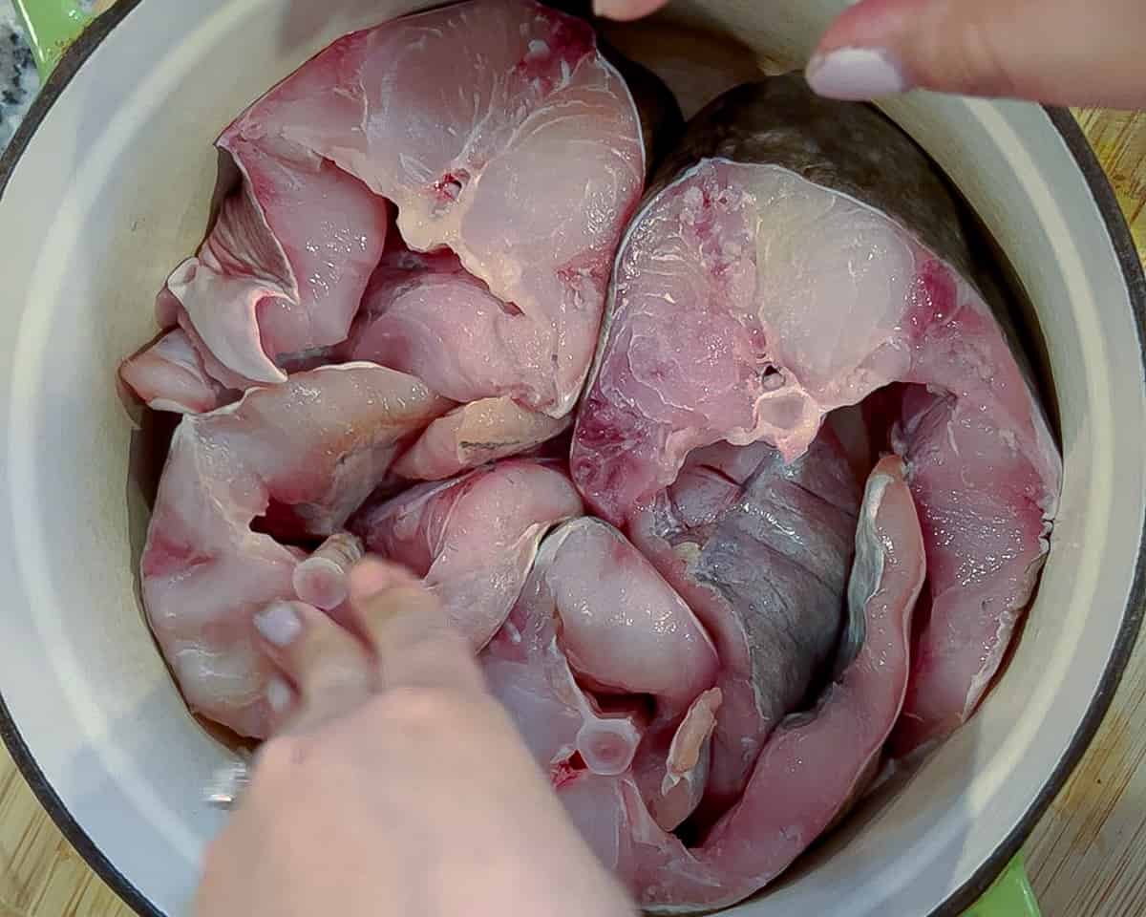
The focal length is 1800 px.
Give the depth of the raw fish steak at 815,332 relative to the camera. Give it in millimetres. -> 373
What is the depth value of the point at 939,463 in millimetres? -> 382
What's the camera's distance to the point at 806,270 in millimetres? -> 372
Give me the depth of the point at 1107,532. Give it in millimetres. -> 356
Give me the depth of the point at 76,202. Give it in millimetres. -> 360
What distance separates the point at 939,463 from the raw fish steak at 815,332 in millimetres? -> 40
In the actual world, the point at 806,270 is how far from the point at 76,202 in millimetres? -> 149
